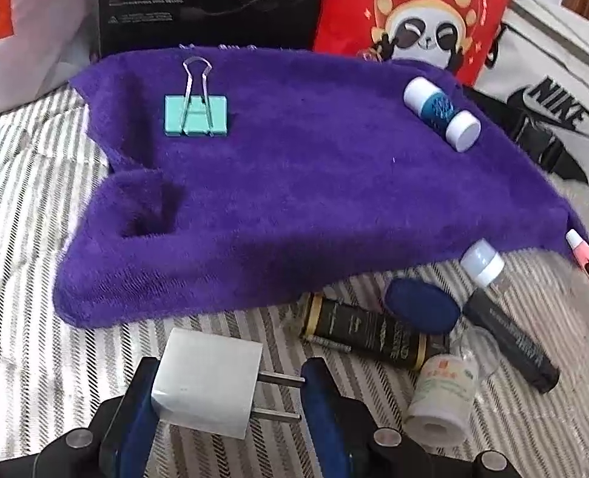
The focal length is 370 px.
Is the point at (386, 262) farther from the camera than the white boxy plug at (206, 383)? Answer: Yes.
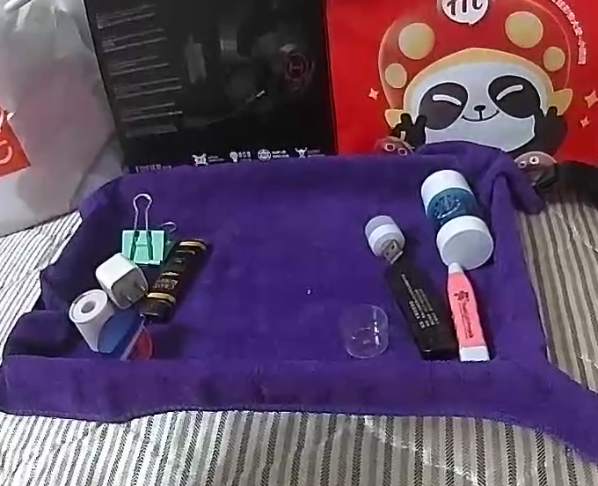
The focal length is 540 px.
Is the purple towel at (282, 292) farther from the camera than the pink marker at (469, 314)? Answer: Yes.
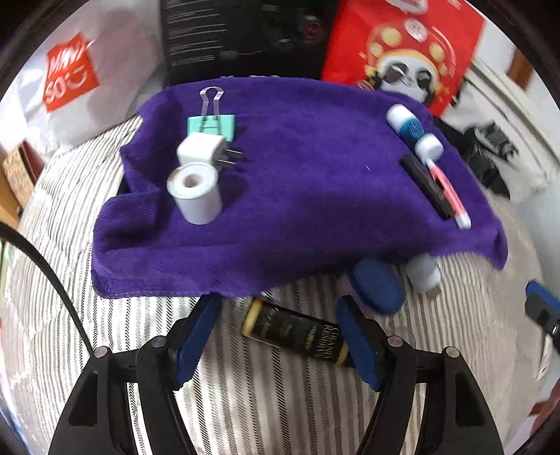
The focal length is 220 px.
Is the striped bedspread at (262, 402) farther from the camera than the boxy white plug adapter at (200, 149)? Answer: No.
